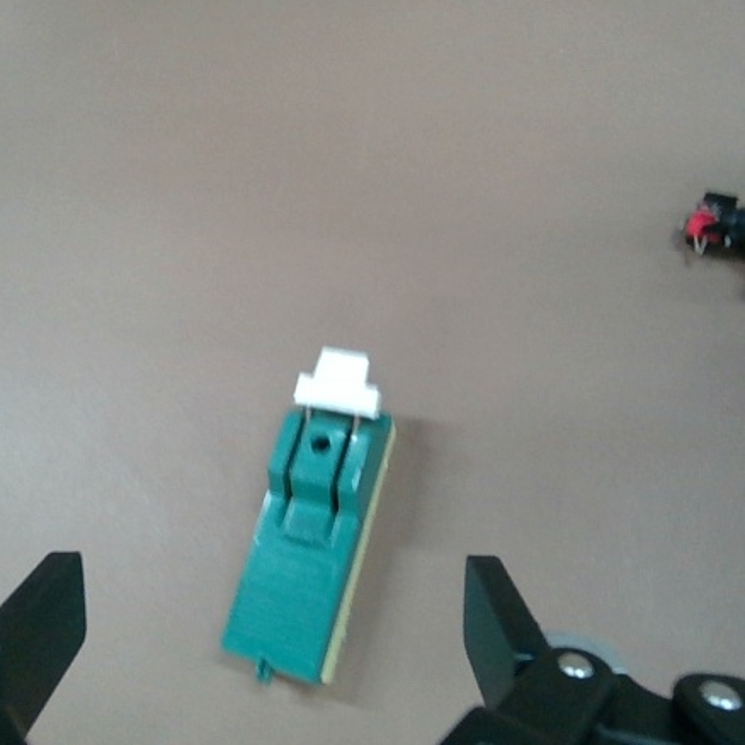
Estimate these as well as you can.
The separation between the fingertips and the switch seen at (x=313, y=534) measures 12.2 cm.
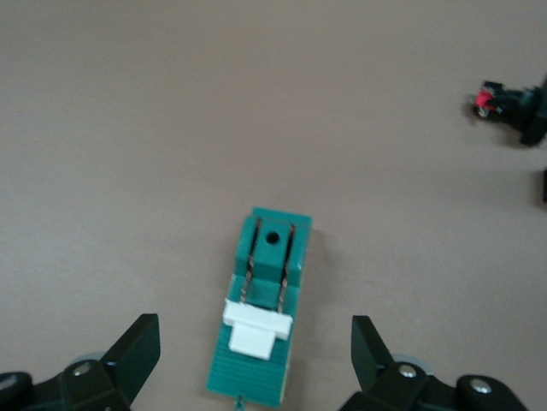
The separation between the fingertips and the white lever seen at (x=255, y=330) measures 2.1 cm.
